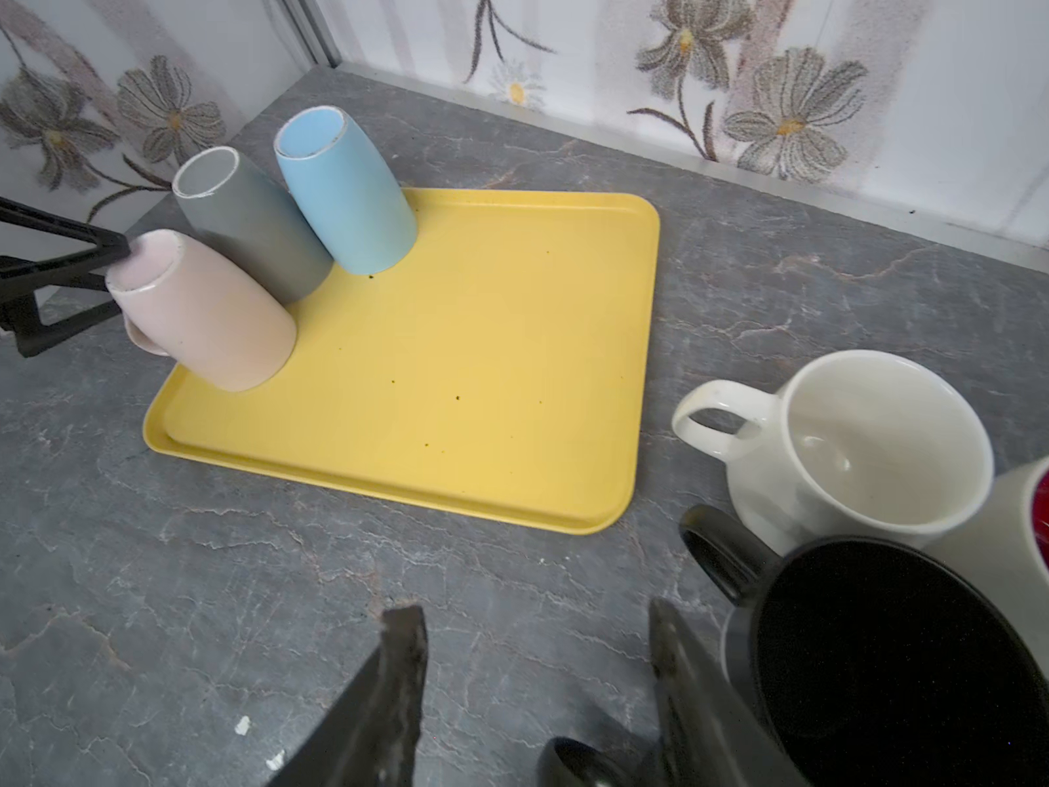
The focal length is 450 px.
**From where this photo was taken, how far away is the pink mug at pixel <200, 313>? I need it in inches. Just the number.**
12.0

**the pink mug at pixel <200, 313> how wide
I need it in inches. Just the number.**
3.0

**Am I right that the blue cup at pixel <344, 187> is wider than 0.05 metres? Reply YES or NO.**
YES.

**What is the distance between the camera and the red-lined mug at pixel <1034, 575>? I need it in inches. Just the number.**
6.8

